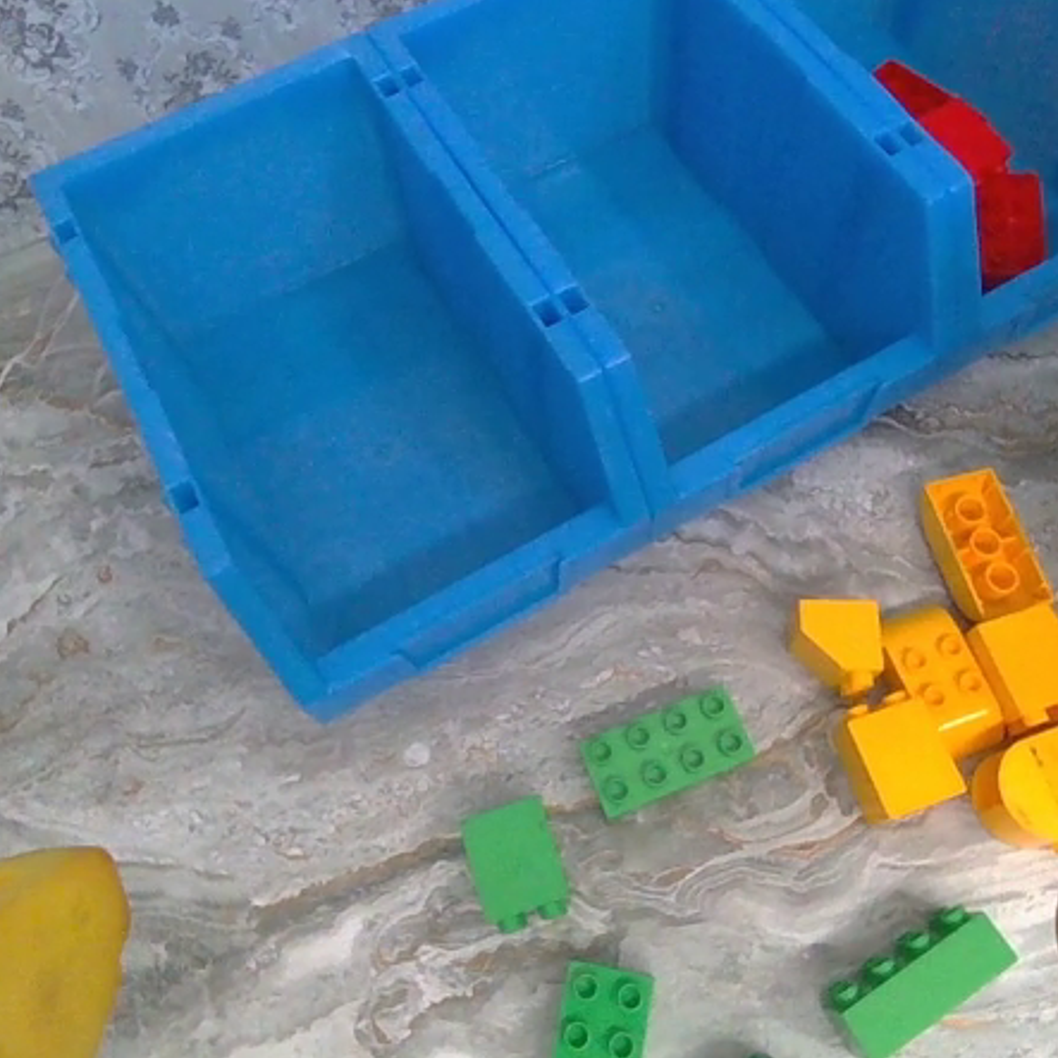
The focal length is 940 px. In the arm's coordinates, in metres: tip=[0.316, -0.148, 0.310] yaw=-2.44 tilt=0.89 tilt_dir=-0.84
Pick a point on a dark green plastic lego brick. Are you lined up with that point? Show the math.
Dark green plastic lego brick: at (903, 989)
Where the gripper would land if lowered vertically: (619, 962)
Offset right in the image ≈ 0.099 m
Offset up in the image ≈ -0.010 m
Image right, in the arm's axes = (cos(yaw), sin(yaw)) = (cos(-2.44), sin(-2.44)) = (-0.764, -0.645)
Image up, in the arm's axes = (-sin(yaw), cos(yaw)) = (0.645, -0.764)
Move = offset right × image right + offset up × image up = 0.099 × (-0.764, -0.645) + (-0.010) × (0.645, -0.764) = (-0.082, -0.056) m
Target = tip + move = (0.316, -0.148) + (-0.082, -0.056) = (0.234, -0.204) m
Length of the move = √((-0.082)² + (-0.056)²) = 0.099 m
Lined up (within 0.02 m)? 0.099 ≥ 0.02, so no
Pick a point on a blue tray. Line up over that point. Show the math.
Blue tray: at (517, 278)
Where the gripper would land if lowered vertically: (619, 962)
Offset right in the image ≈ -0.031 m
Offset up in the image ≈ 0.228 m
Image right, in the arm's axes = (cos(yaw), sin(yaw)) = (cos(-2.44), sin(-2.44)) = (-0.764, -0.645)
Image up, in the arm's axes = (-sin(yaw), cos(yaw)) = (0.645, -0.764)
Move = offset right × image right + offset up × image up = -0.031 × (-0.764, -0.645) + 0.228 × (0.645, -0.764) = (0.171, -0.154) m
Target = tip + move = (0.316, -0.148) + (0.171, -0.154) = (0.487, -0.302) m
Length of the move = √(0.171² + (-0.154)²) = 0.230 m
Lined up before the move (within 0.02 m)? 0.230 ≥ 0.02, so no
